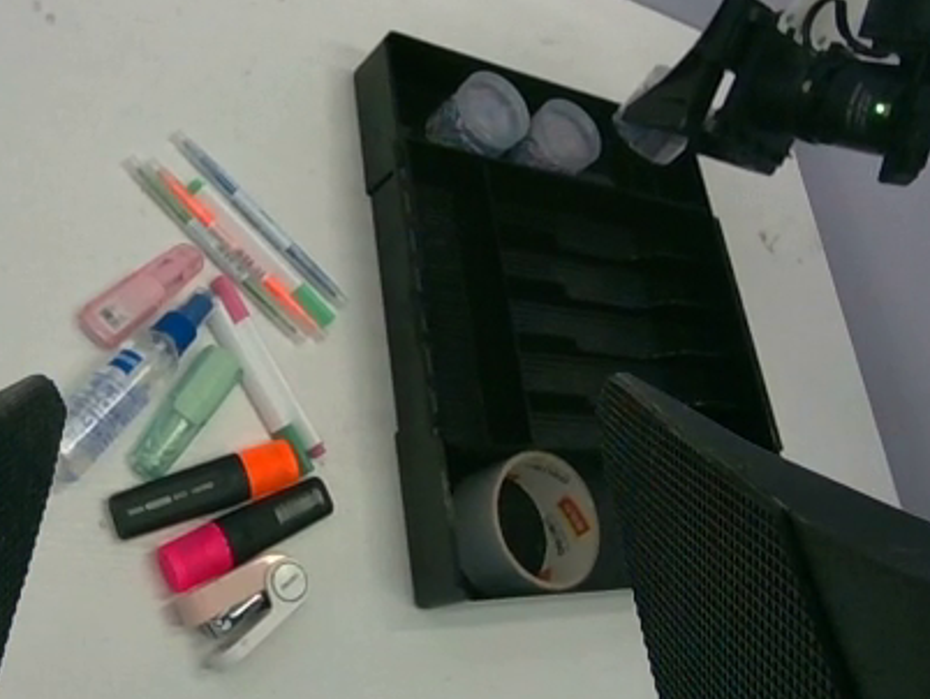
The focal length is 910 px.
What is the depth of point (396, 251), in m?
0.591
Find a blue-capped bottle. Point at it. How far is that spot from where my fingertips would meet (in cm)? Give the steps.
Where the fingertips would meet: pixel (318, 443), depth: about 14.8 cm
Blue-capped bottle: pixel (139, 369), depth: about 46.9 cm
Forward = object depth - fingertip depth = 46.9 - 14.8 = 32.1 cm
Right of the fingertips: about -11.1 cm
Down from the fingertips: about 1.5 cm
Total distance = sqrt(forward^2 + right^2 + down^2) = sqrt(32.1^2 + (-11.1)^2 + 1.5^2) = 34.0 cm
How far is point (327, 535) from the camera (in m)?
0.519
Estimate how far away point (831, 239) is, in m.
0.979
